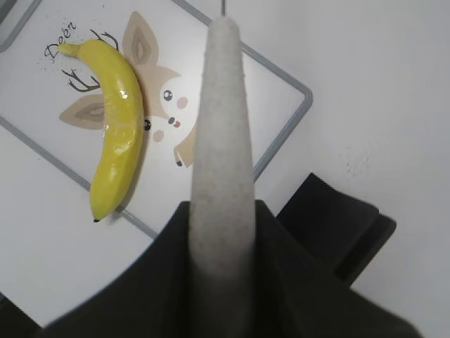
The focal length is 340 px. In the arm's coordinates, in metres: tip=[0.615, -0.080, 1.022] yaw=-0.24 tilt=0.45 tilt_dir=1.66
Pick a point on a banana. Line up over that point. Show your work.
Banana: pixel (124, 105)
Spot straight below the gripper: (222, 228)
Offset right in the picture ≈ -0.123 m
Offset up in the picture ≈ 0.075 m
Picture right, in the arm's axes = (cos(yaw), sin(yaw)) = (cos(-0.24), sin(-0.24)) = (0.971, -0.238)
Picture up, in the arm's axes = (-sin(yaw), cos(yaw)) = (0.238, 0.971)
Move = offset right · picture right + offset up · picture up = -0.123 · (0.971, -0.238) + 0.075 · (0.238, 0.971) = (-0.102, 0.102) m
Goal = tip + move = (0.615, -0.080) + (-0.102, 0.102) = (0.513, 0.022) m
Length of the move = √((-0.102)² + 0.102²) = 0.144 m
Lined up already (within 0.02 m)? 0.144 ≥ 0.02, so no
